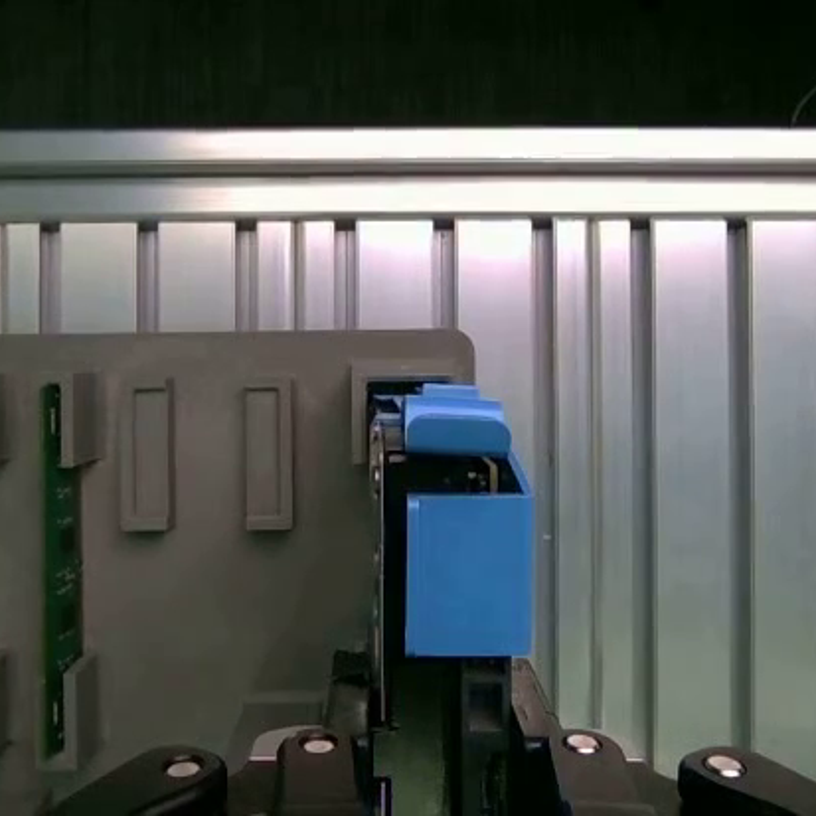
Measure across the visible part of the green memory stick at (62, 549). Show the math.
Physical size ~ 13.2 cm
Edges: (62, 390), (62, 749)
Size in the image = 749 - 390 = 359 px
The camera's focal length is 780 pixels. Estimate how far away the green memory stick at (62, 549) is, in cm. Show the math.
Depth = focal length * physical size / size in the image = 780 * 13.2 / 359 = 28.7 cm
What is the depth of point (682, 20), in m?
1.130
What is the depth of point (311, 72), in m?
1.117
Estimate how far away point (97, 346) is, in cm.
30.4
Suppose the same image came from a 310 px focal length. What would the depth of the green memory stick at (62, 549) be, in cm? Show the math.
Depth = focal length * physical size / size in the image = 310 * 13.2 / 359 = 11.4 cm
